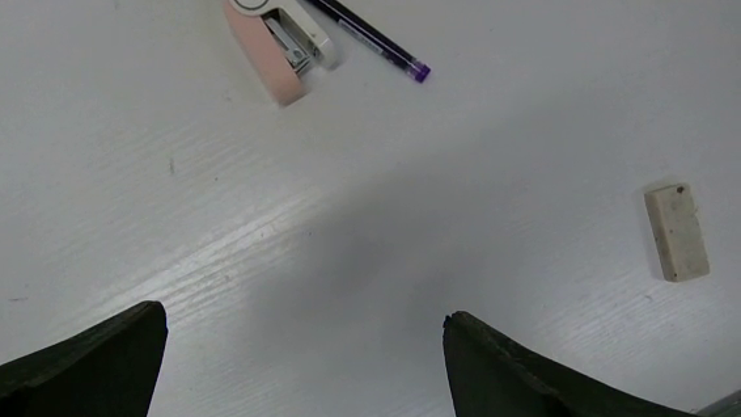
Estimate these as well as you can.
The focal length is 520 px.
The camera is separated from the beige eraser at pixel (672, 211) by 29.0 cm.
